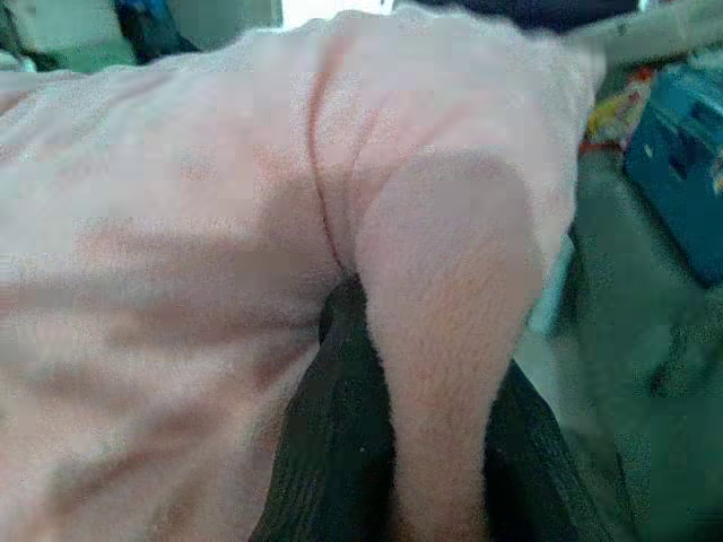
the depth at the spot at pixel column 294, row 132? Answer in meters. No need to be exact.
0.10m
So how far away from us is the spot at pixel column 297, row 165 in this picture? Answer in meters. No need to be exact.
0.10m
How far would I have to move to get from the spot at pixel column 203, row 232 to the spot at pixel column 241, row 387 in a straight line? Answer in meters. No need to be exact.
0.03m
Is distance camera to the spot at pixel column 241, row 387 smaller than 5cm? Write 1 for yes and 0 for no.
0
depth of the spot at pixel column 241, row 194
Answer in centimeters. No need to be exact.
10cm
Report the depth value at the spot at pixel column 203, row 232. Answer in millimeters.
94mm
